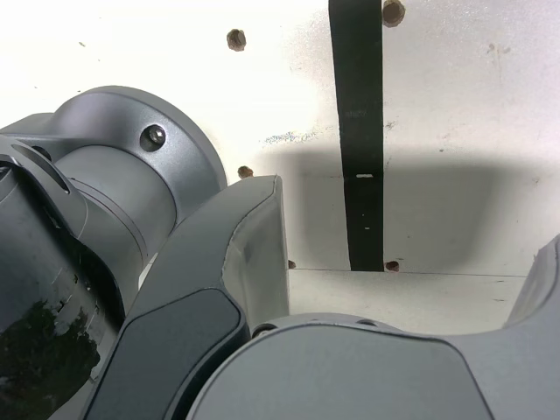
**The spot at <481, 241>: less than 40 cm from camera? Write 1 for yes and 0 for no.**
1

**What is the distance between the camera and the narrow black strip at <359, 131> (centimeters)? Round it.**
Depth: 16 cm.

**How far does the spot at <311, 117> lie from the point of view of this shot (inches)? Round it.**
Estimated at 6 in.

